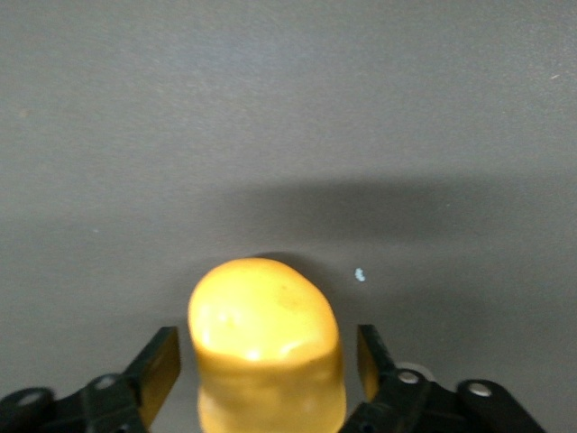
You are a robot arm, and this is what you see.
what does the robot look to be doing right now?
It looks to be lining up its open gripper to grasp an item, or to have just let it go.
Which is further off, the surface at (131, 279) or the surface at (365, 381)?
The surface at (131, 279), it's more distant.
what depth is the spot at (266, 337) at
The camera is 12.1 cm from the spot at (266, 337).
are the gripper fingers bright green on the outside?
No, they're black.
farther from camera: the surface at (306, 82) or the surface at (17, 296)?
The surface at (17, 296) is further away.
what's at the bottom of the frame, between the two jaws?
It's a smooth, shiny yellow object with a rounded top, though I can't tell exactly what it is.
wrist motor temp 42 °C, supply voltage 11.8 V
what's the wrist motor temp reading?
The wrist motor is at 42 °C.
